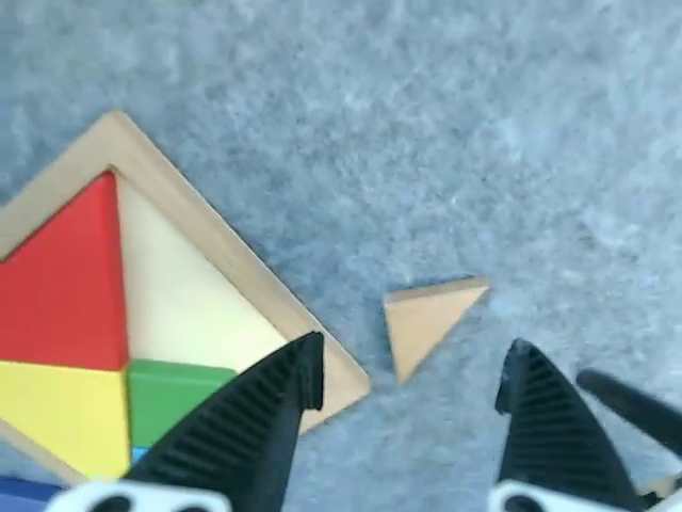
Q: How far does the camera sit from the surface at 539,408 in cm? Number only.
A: 9.6
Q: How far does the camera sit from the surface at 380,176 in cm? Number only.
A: 14.5
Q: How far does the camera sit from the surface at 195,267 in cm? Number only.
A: 15.6
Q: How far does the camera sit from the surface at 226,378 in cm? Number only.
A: 16.9
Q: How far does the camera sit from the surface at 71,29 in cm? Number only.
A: 12.7
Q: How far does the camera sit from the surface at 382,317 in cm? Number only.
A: 16.8
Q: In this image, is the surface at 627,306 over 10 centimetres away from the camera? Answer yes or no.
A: yes
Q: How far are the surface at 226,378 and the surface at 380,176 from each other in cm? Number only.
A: 8.9
